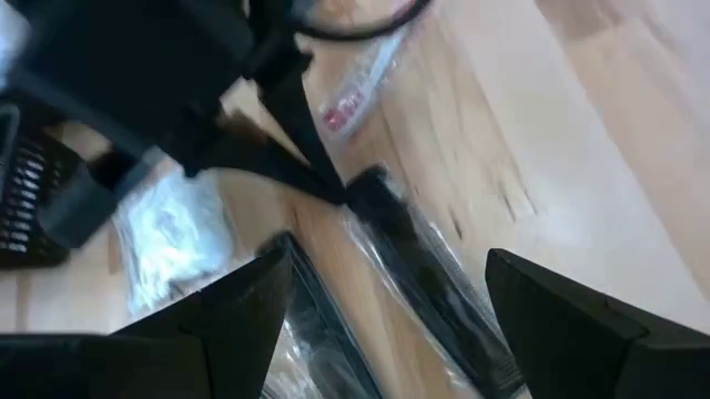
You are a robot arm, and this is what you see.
<question>Does the camera see the point at (287, 18) from a shorter distance than the point at (387, 341)?</question>
<answer>yep</answer>
<question>Compare the point at (535, 175) with the point at (40, 266): which one is closer to the camera?</question>
<answer>the point at (535, 175)</answer>
<question>Let me know the depth of the point at (418, 50). (in m)</question>
<answer>around 0.211 metres</answer>
<question>Work out how far the point at (493, 105) is from the camera's viewpoint. (in m)</question>
<answer>around 0.189 metres</answer>
<question>How far does the point at (423, 39) lie from the point of view of this shot? (in m)</question>
<answer>around 0.212 metres</answer>
<question>distance the point at (387, 341) and the point at (287, 18)
(in m)</question>
<answer>around 0.152 metres</answer>
<question>The point at (423, 39) and the point at (418, 50): distance? (in m)</question>
<answer>around 0.008 metres</answer>
<question>Distance of the point at (535, 175) relative to the point at (493, 105)? (in m)</question>
<answer>around 0.043 metres</answer>
